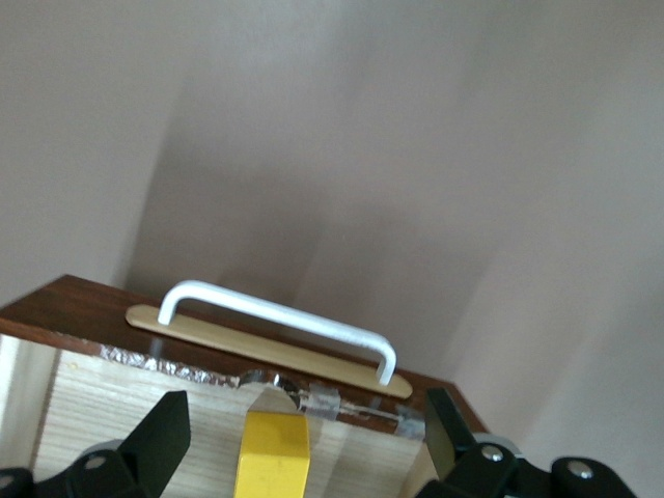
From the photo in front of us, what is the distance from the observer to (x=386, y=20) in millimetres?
357

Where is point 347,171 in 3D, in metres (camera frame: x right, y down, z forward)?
(0.012, -0.077, 0.394)

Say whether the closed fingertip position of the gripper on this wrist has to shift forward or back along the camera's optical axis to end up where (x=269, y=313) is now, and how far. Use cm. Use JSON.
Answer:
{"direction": "forward", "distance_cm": 10.4}

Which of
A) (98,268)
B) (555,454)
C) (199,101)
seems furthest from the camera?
(555,454)

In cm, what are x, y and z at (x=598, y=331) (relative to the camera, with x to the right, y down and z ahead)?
(31.4, 9.6, 47.4)

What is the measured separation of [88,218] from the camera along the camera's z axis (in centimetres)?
38.3

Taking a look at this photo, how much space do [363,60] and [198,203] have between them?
0.674ft

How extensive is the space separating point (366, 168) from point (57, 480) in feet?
1.112

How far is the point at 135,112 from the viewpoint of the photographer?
1.183 ft

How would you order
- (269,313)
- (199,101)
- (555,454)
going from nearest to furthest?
(269,313)
(199,101)
(555,454)

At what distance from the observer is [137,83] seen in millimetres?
354

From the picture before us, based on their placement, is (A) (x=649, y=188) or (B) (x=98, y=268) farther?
(A) (x=649, y=188)

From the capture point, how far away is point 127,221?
387mm

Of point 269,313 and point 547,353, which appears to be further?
point 547,353

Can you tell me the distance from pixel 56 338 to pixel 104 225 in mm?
195

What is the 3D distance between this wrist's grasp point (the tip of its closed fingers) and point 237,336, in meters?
0.129

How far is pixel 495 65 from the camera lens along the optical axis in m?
0.377

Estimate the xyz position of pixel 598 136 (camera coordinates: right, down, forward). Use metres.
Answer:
(0.269, -0.117, 0.405)

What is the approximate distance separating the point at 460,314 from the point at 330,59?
0.298m

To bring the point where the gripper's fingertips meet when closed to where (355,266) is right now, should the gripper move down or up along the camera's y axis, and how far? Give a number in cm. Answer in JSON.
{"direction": "up", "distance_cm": 4.3}

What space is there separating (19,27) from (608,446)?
0.793 m

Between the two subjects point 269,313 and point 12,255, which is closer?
point 269,313

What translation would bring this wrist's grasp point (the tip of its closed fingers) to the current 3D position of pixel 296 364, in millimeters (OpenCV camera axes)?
(-15, 18, 110)

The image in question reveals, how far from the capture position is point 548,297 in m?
0.455

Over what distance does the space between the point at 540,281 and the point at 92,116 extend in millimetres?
483

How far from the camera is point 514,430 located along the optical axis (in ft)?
1.656

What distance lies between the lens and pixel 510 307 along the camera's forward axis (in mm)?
454
